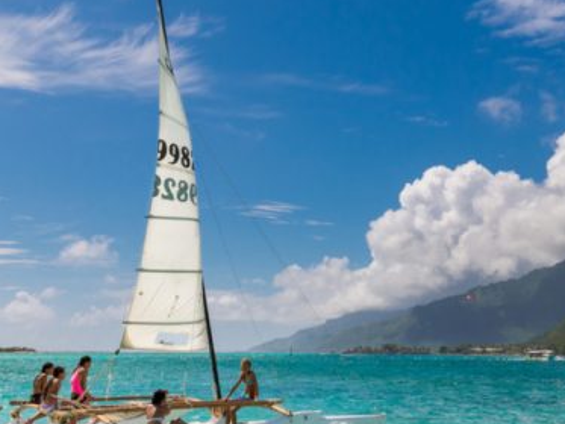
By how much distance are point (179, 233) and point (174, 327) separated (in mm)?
3330

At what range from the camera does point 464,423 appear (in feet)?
125

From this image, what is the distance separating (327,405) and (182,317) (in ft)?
98.4

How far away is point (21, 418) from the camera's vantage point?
27.4 meters

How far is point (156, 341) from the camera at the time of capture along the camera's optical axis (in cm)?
2733

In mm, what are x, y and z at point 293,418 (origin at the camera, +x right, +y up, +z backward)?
(471, -7409, -27587)

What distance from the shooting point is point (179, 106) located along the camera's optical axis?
2777 cm

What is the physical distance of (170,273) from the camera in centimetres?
2753

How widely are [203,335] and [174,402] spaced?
10.9ft

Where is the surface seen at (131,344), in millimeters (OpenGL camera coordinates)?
(-5135, -4574, -27157)

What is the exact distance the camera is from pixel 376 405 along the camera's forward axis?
53121 millimetres

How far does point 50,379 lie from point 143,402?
379 cm

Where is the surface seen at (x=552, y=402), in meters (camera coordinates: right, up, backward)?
(19.94, -14.06, -54.48)

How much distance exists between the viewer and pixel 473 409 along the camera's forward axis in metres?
47.5

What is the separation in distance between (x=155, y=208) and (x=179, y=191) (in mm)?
1075

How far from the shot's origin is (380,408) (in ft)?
164

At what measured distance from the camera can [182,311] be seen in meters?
27.8
